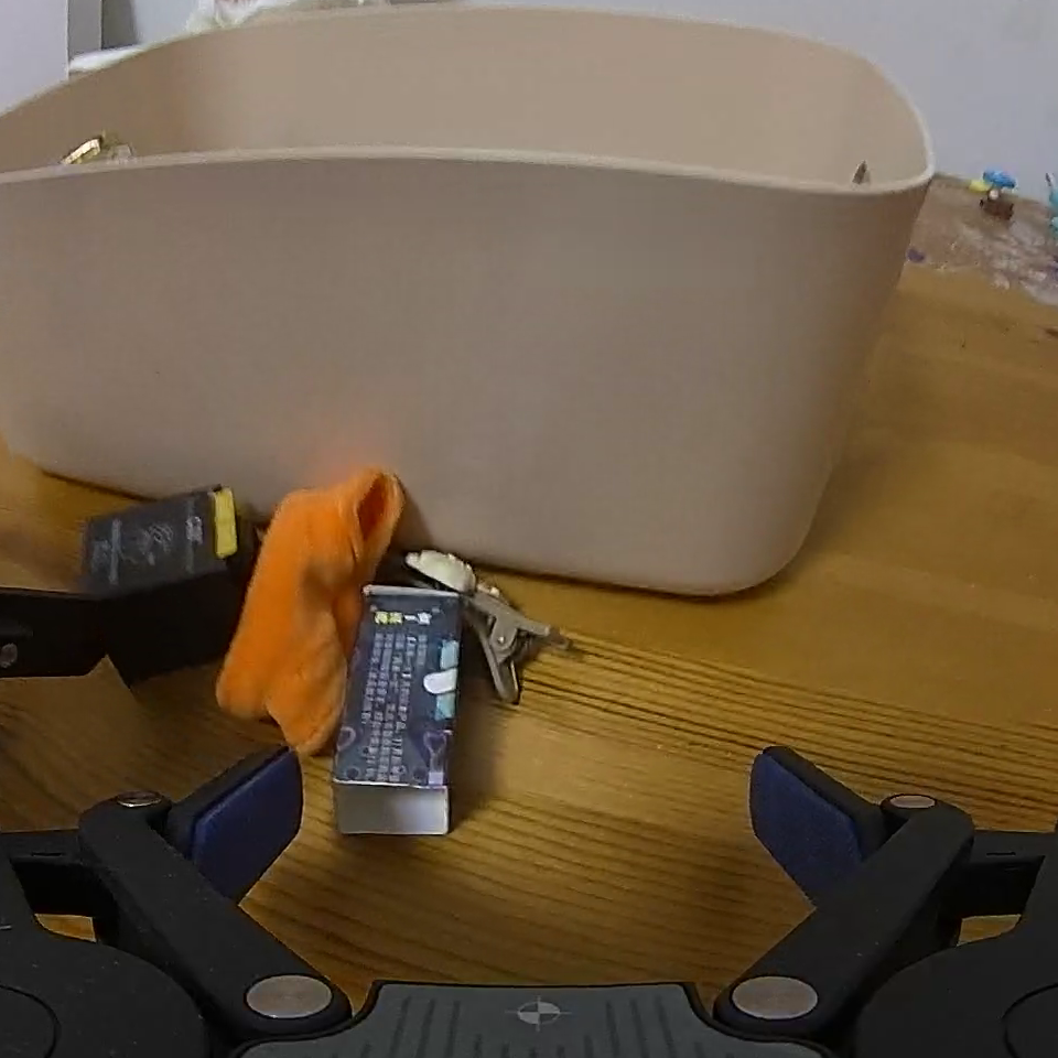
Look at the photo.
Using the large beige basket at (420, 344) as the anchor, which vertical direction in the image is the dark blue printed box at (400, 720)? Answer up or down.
down
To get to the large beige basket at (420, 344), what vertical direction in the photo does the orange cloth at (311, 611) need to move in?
up
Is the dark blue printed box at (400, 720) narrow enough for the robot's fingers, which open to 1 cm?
nope
